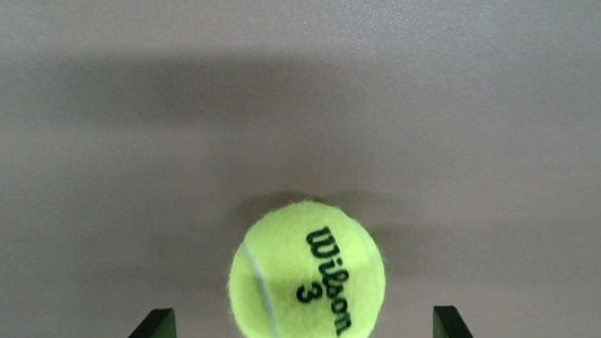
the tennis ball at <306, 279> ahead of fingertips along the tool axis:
5 millimeters
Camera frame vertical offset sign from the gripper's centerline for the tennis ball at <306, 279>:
Up
